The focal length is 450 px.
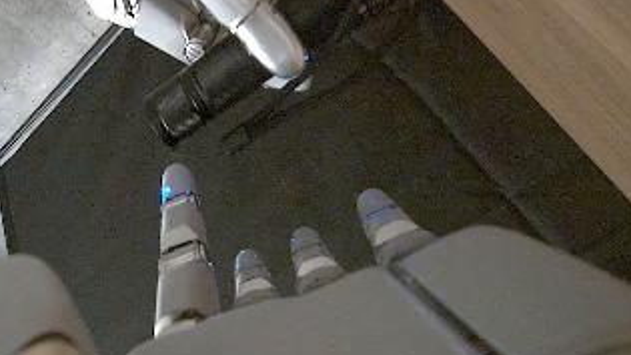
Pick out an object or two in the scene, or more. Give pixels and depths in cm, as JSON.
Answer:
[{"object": "flashlight", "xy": [227, 77], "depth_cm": 20.6}]

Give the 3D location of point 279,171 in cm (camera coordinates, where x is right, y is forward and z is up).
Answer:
(-5.6, 66.6, 0.8)

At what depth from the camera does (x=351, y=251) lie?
0.603 metres

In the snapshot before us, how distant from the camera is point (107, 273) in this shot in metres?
0.711

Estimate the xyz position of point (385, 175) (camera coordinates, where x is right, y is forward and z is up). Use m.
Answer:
(0.080, 0.619, 0.001)

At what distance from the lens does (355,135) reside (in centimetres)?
64.7

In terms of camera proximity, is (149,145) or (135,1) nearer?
(135,1)

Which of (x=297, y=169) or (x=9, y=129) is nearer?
(x=297, y=169)

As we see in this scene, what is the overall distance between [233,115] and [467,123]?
322 millimetres

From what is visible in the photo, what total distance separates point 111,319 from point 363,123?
48.9 centimetres

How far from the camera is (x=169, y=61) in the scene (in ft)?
2.620

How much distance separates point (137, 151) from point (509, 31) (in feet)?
1.844

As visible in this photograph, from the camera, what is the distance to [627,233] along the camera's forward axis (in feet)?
1.756

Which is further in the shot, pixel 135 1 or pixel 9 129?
pixel 9 129

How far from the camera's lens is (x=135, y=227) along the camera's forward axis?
72.0 cm

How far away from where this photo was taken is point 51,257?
76.7 cm

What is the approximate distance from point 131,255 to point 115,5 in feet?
1.887

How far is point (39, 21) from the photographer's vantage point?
820 mm
